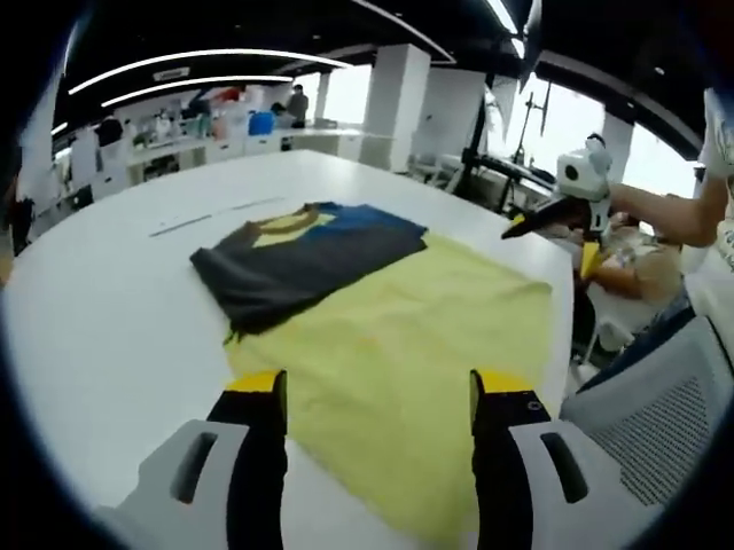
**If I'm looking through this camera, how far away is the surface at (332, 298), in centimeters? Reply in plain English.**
From the lens, the surface at (332, 298) is about 24.1 cm away.

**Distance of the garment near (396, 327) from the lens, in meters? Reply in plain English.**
From the viewpoint of this photo, the garment near (396, 327) is 0.222 m away.

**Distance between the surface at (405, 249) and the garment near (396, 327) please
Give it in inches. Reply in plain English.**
As the crow flies, the surface at (405, 249) to the garment near (396, 327) is 6.0 in.

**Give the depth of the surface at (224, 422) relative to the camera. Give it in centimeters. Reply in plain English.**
Seen from the camera, the surface at (224, 422) lies at a depth of 6.1 cm.

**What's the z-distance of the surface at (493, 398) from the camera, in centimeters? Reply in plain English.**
The camera is separated from the surface at (493, 398) by 8.0 cm.

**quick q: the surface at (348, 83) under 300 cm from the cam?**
no

